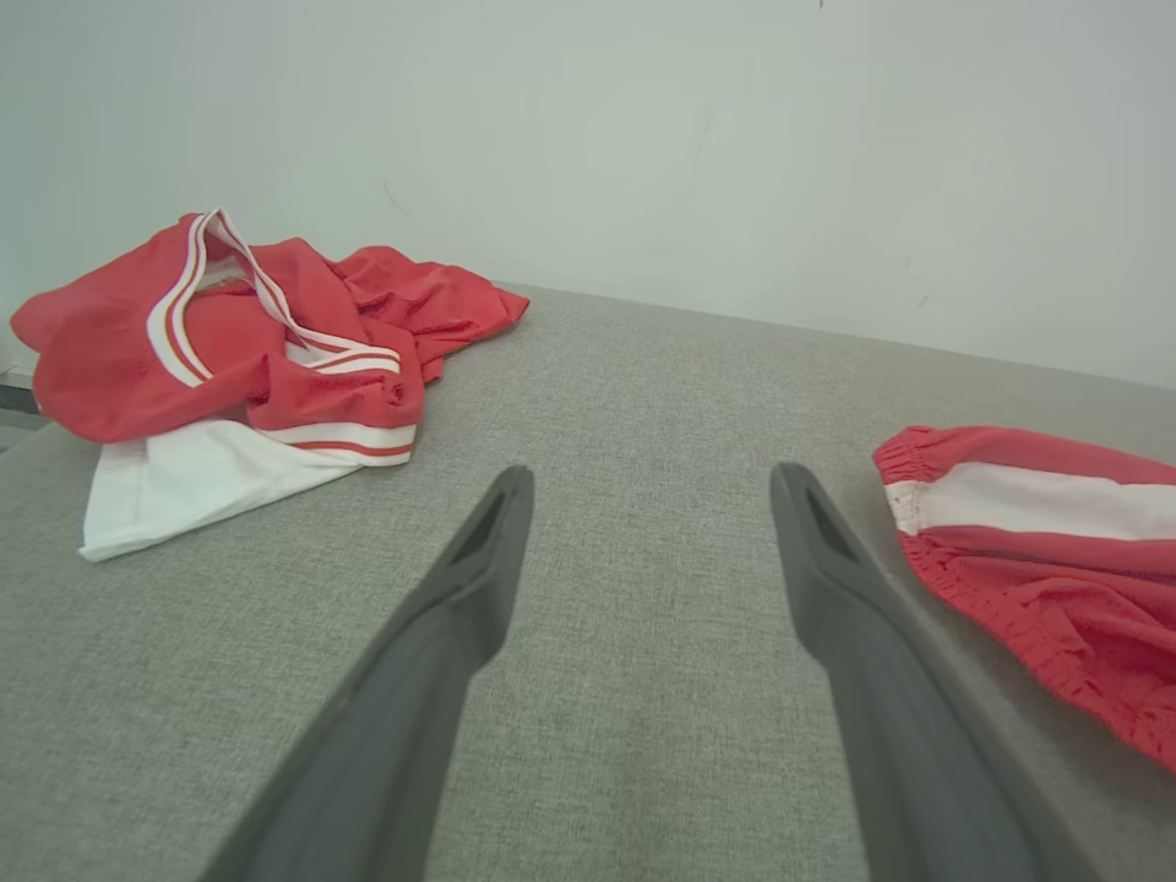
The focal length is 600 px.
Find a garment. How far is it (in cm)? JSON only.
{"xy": [292, 396], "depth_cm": 24.6}
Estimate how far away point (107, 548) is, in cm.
21.6
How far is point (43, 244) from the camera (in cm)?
69.0
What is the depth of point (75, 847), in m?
0.155
